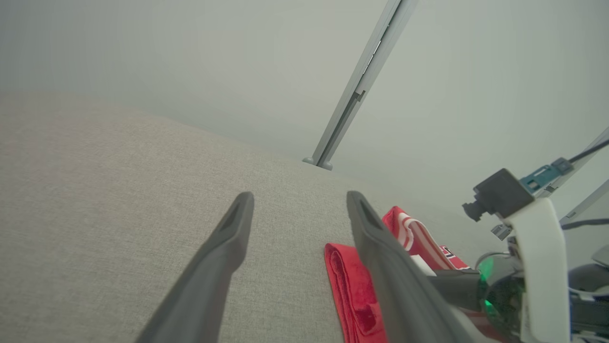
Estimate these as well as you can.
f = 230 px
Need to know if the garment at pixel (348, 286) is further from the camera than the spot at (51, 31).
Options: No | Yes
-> No
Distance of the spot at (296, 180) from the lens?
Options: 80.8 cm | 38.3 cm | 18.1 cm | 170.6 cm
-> 38.3 cm
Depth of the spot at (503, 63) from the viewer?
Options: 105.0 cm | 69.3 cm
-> 69.3 cm
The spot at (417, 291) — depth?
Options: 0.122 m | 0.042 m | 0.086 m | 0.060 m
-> 0.060 m
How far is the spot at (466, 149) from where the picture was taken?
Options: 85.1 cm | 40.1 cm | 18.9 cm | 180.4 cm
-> 85.1 cm
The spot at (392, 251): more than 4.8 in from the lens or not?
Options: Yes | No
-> No
